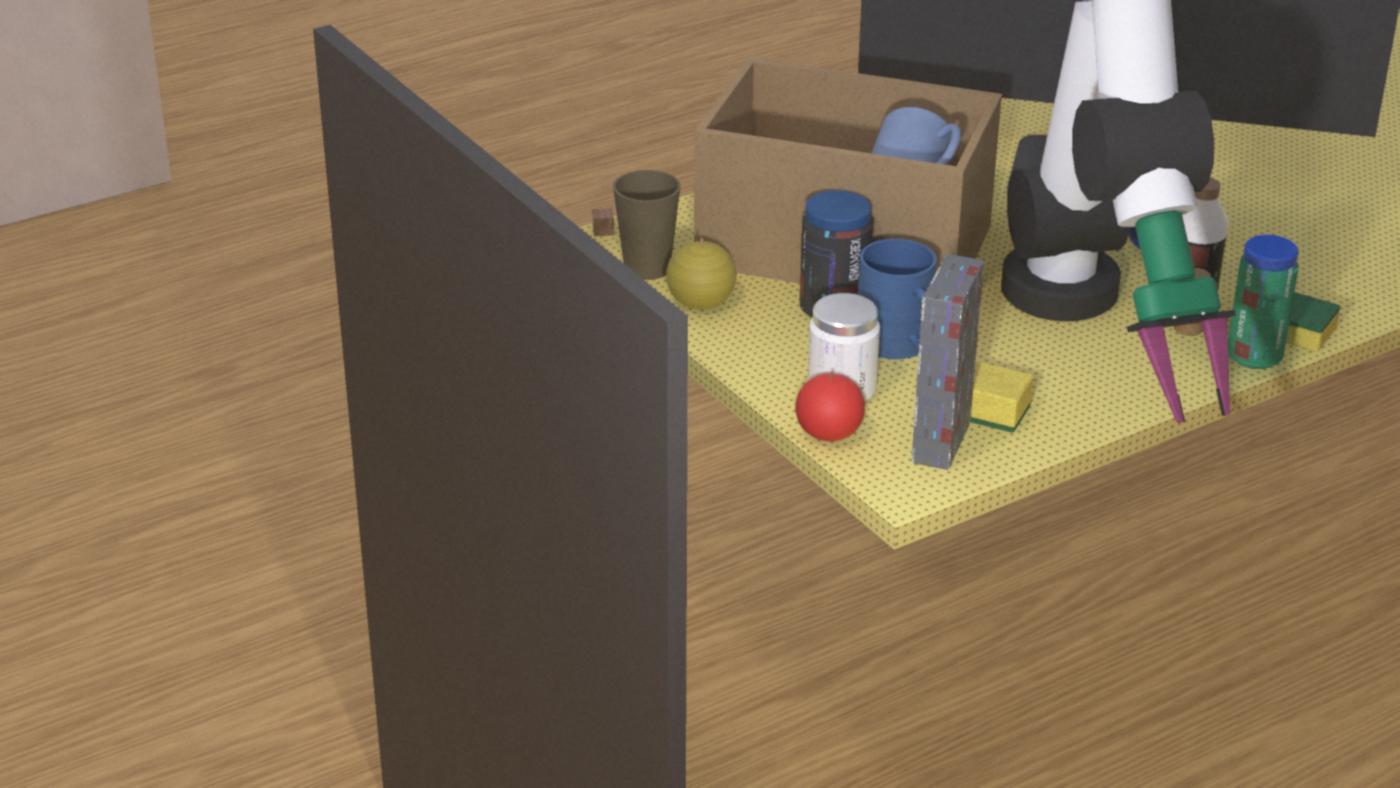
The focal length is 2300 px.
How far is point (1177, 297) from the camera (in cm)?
217.8
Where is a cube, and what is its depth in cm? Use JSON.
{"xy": [603, 222], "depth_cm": 265.4}
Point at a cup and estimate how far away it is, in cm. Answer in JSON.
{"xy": [647, 220], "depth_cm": 252.8}
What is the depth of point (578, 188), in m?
4.375
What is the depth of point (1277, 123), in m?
2.696
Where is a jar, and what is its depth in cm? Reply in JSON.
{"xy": [1263, 301], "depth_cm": 238.0}
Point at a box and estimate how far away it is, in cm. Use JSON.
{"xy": [947, 361], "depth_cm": 220.4}
